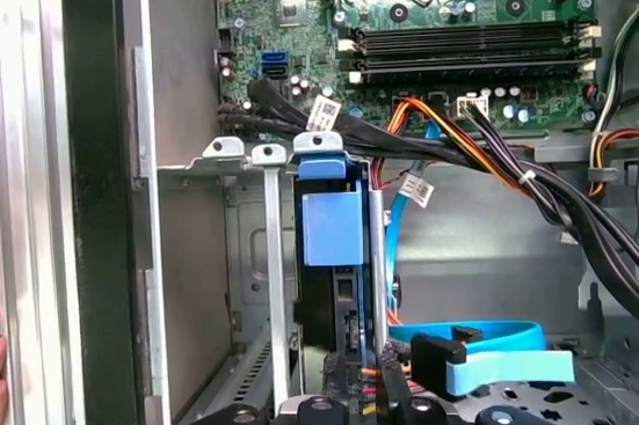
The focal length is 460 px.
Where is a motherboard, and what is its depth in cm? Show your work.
Pixel: (367, 9)
Edge pixels: (218, 22), (595, 22)
Apparent size = 595 − 218 = 377 px
Real size ≈ 24.0 cm
Distance from the camera = focal length × real size / apparent size = 460 × 24.0 / 377 = 29.3 cm
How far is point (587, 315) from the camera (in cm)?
31.3
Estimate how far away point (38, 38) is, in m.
0.331
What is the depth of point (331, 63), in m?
0.300
